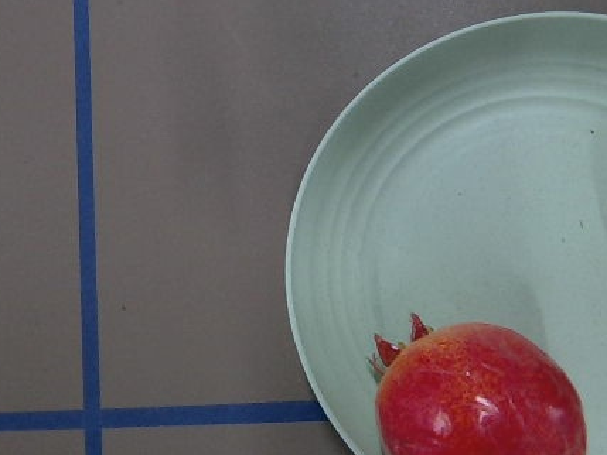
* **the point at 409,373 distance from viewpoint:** 0.26 m
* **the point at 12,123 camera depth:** 0.38 m
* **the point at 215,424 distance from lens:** 0.34 m
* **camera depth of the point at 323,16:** 0.34 m
